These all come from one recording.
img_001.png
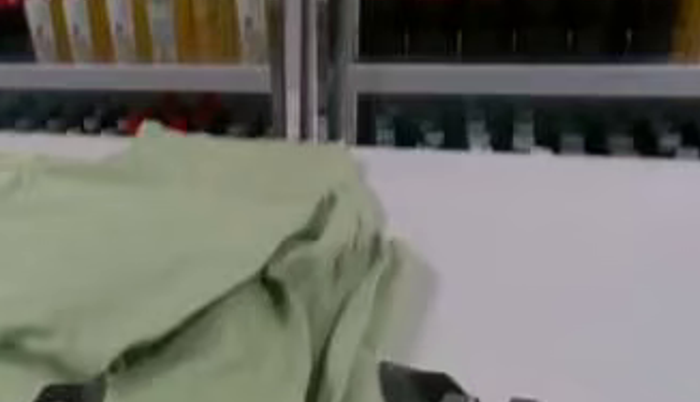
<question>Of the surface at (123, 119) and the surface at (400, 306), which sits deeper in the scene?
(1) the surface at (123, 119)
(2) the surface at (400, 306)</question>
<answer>1</answer>
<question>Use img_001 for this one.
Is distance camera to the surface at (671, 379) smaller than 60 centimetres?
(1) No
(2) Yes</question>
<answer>2</answer>
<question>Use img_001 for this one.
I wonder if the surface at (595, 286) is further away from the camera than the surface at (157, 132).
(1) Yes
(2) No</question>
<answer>2</answer>
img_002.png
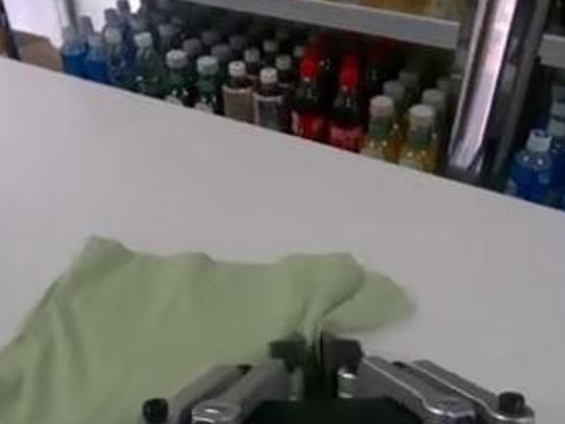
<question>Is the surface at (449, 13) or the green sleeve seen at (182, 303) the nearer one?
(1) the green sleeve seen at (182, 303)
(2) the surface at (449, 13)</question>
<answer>1</answer>
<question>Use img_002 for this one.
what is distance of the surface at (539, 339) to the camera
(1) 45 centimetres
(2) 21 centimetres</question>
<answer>2</answer>
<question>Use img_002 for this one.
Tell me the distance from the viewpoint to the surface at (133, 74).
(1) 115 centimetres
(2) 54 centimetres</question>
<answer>1</answer>
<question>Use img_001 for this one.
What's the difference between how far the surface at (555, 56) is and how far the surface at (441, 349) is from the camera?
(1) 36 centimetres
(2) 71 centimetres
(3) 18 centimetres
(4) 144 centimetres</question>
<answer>2</answer>
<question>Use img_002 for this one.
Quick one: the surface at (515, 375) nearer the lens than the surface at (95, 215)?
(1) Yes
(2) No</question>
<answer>1</answer>
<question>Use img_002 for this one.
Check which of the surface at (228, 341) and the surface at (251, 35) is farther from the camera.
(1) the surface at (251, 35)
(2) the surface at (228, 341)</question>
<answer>1</answer>
